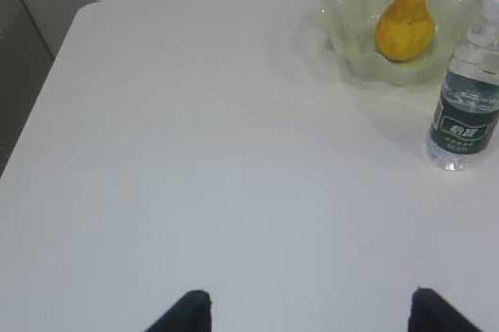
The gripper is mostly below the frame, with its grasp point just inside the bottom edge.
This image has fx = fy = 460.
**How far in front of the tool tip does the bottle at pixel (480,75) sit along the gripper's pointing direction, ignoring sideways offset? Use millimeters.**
312 mm.

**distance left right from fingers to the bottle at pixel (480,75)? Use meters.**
0.15 m right.

